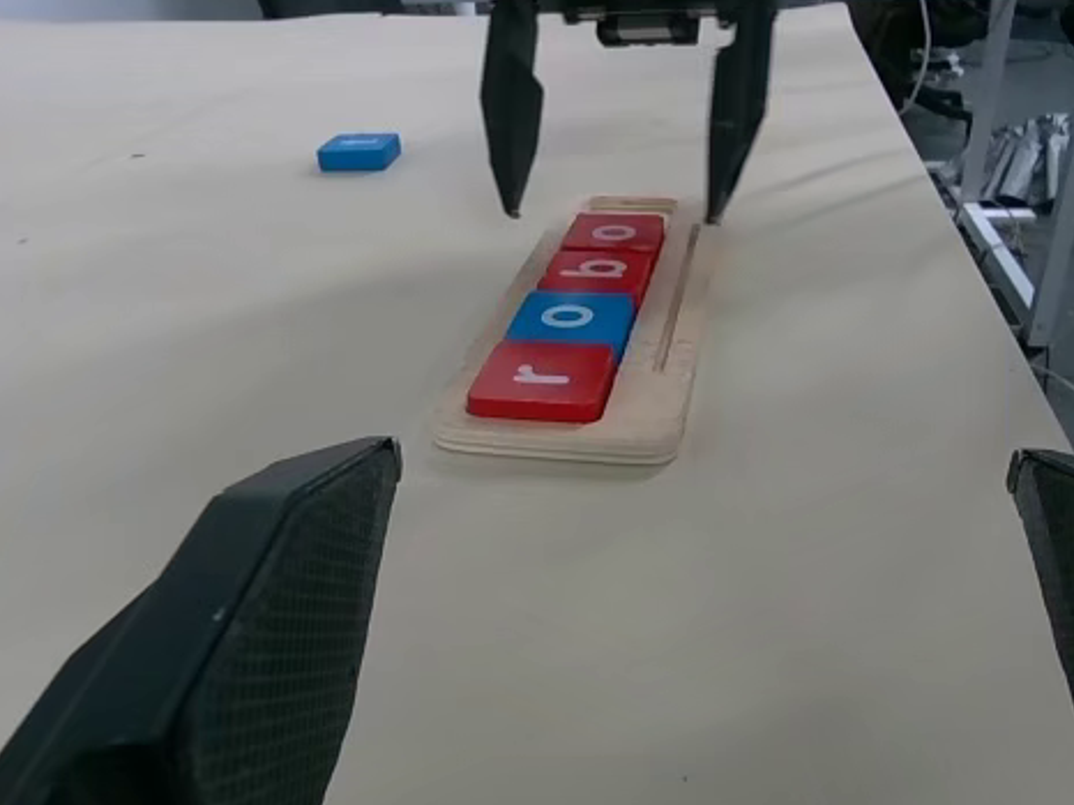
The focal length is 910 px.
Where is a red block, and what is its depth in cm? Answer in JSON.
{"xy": [526, 379], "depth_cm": 21.1}
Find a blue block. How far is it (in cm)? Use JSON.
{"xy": [561, 319], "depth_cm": 23.7}
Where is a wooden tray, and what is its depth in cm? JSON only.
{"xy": [644, 423], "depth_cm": 20.0}
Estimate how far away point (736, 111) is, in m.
0.267
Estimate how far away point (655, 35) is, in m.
0.290
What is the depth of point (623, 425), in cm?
20.0
